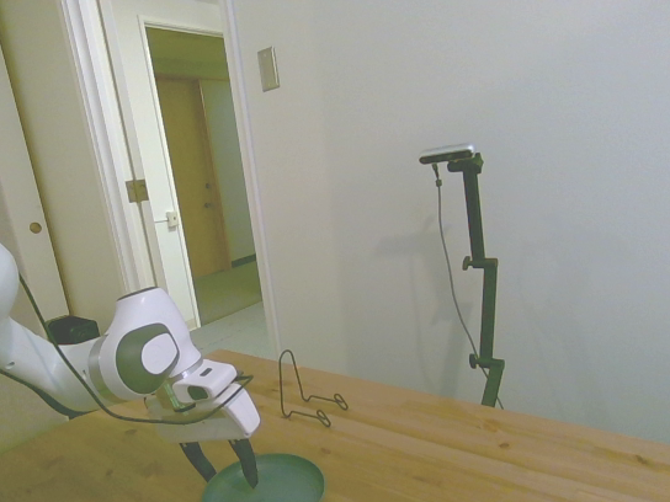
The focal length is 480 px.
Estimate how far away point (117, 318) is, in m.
0.661
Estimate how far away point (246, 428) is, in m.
0.697
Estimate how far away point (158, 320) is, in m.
0.680
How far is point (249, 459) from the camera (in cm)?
74.9
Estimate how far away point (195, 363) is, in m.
0.720
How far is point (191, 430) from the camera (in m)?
0.757
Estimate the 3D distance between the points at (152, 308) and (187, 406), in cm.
16.1
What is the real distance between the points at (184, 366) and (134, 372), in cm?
10.8
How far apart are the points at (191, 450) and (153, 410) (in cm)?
9.1
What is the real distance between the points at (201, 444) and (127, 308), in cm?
27.7
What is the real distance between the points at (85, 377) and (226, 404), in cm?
19.0
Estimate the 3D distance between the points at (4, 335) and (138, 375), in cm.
16.2
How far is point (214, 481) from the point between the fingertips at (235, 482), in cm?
4.1
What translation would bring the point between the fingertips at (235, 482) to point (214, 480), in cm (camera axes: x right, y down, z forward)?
-3.7, 0.3, 1.9
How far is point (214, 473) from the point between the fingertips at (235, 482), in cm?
4.4
